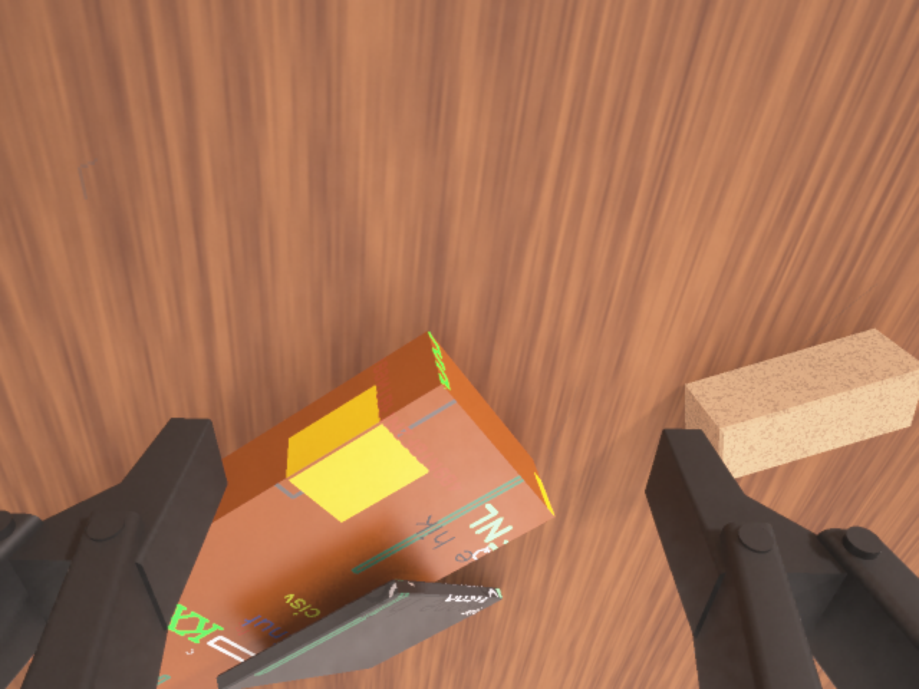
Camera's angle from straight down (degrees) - 36°
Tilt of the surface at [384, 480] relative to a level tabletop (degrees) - 0°
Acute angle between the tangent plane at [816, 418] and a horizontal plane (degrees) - 0°
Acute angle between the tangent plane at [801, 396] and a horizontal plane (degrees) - 88°
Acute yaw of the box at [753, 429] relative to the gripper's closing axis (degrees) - 15°
